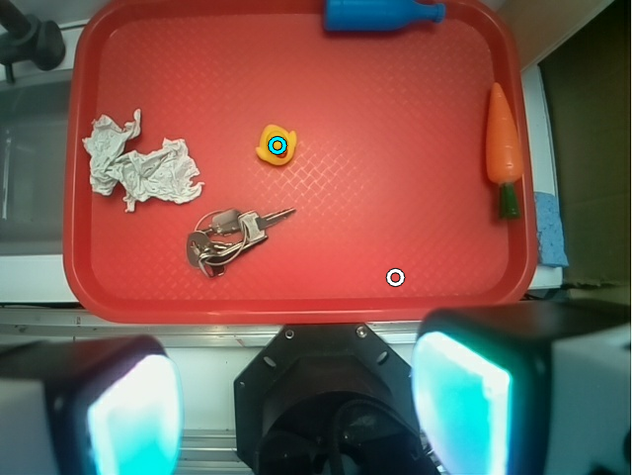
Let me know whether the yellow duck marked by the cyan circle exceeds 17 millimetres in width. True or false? True.
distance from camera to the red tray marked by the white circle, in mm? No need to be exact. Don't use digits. Two hundred eighty-five millimetres.
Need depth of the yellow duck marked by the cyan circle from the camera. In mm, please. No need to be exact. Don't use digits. Two hundred sixty-seven millimetres.
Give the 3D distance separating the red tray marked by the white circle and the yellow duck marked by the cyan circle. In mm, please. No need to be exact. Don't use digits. One hundred fifty-two millimetres.
